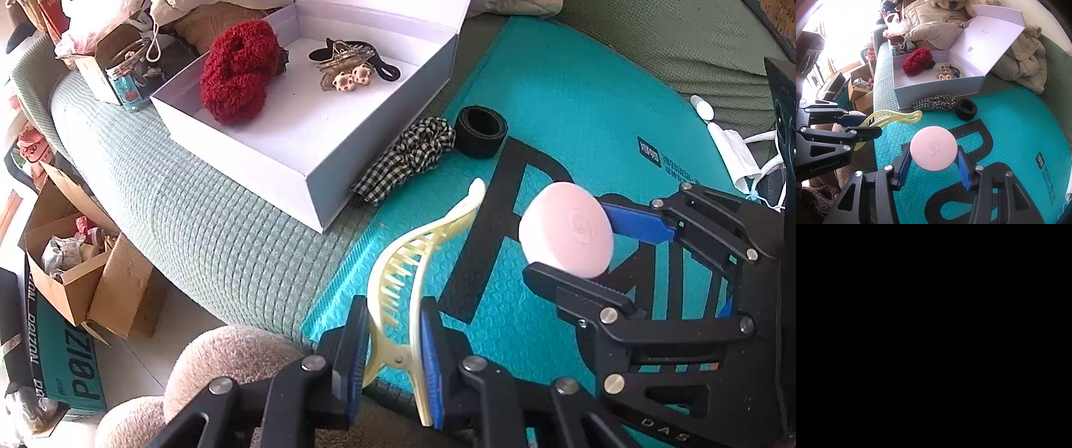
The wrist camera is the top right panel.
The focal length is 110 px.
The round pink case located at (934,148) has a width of 5 centimeters.
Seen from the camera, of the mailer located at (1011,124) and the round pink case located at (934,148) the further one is the mailer.
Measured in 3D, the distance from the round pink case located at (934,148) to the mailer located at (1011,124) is 23 centimeters.
